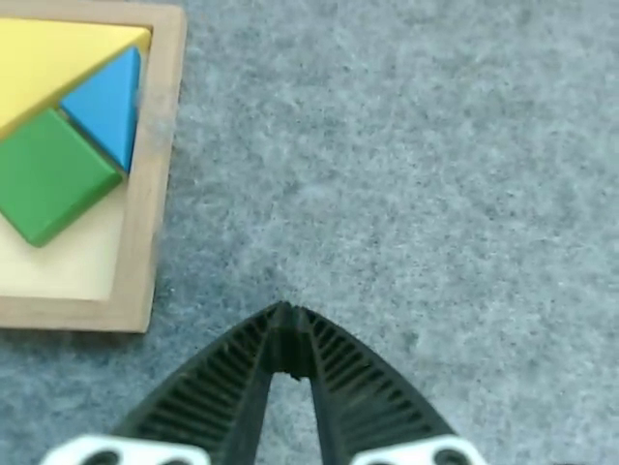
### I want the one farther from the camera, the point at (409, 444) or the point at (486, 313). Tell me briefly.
I think the point at (486, 313).

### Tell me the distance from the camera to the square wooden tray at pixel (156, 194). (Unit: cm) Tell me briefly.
About 14.5 cm.

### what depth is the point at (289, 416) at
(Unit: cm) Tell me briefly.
13.7 cm.

